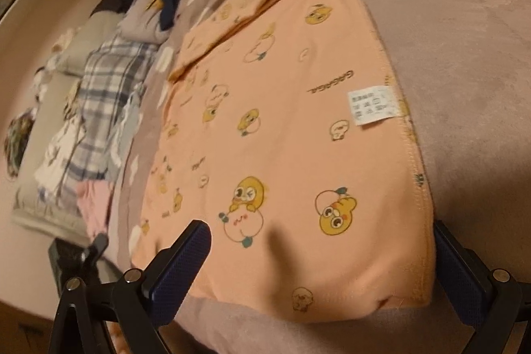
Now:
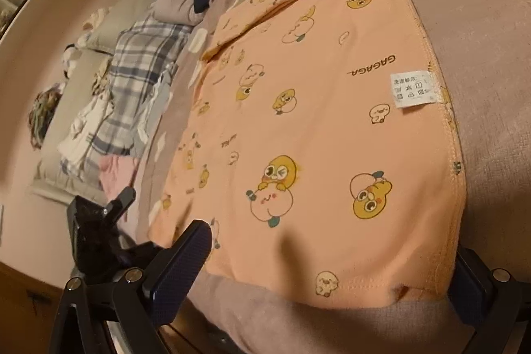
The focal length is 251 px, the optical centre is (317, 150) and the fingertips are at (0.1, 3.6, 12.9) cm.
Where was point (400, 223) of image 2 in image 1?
[368, 237]
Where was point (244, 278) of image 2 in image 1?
[225, 298]
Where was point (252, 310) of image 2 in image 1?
[236, 328]
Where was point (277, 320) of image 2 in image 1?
[261, 336]
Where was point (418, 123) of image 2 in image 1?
[378, 139]
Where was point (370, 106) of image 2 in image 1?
[330, 123]
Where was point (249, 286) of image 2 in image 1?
[231, 305]
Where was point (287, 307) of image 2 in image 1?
[268, 323]
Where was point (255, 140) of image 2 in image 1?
[223, 162]
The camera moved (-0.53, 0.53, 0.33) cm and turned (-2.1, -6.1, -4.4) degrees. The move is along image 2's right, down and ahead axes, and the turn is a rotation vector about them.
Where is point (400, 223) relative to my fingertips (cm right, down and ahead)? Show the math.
Same point in image 1: (368, 237)
Lens distortion: too large to triangulate
Depth by eye ≈ 9.7 cm
Right of the camera ≈ 3.5 cm
Down from the camera ≈ 3.0 cm
Offset = (right, down, depth) − fingertips = (3.5, 3.0, 9.7) − (0.1, 3.6, 12.9) = (3.4, -0.6, -3.2) cm
Is that point where the fingertips would close? maybe
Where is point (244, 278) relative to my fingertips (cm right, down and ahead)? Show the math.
Same point in image 1: (225, 298)
Lens distortion: too large to triangulate
Depth by eye ≈ 14.3 cm
Right of the camera ≈ -4.7 cm
Down from the camera ≈ 8.3 cm
Offset = (right, down, depth) − fingertips = (-4.7, 8.3, 14.3) − (0.1, 3.6, 12.9) = (-4.8, 4.7, 1.4) cm
Is that point where the fingertips would close? no
